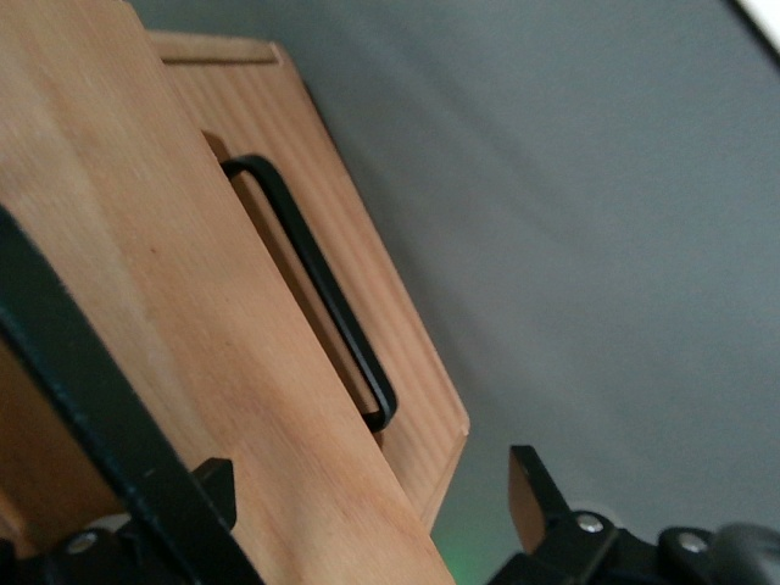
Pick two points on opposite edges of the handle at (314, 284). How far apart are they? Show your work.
True span: about 16.0 cm
Endpoints: (242, 156), (390, 418)
Apparent span = sqrt((390 - 242)^2 + (418 - 156)^2) = 301 px
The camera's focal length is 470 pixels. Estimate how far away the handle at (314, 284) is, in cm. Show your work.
Depth = focal length * true span / apparent span = 470 * 16.0 / 301 = 25.0 cm
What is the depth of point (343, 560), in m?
0.18
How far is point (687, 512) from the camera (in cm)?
36.8
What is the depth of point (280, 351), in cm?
18.0
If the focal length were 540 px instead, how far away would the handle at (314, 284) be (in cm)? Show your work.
Depth = focal length * true span / apparent span = 540 * 16.0 / 301 = 28.7 cm
